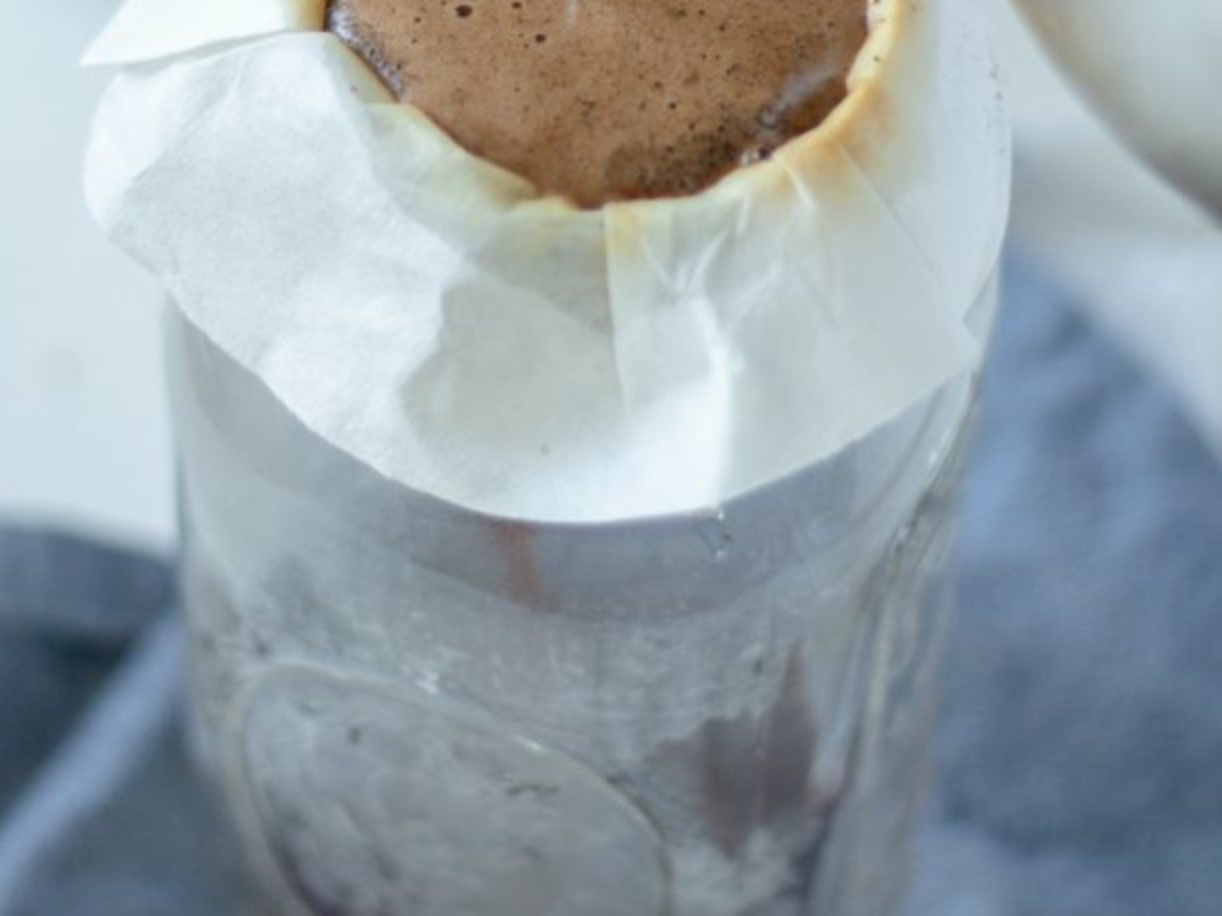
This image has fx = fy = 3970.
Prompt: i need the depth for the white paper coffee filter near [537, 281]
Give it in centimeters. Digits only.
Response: 45.5

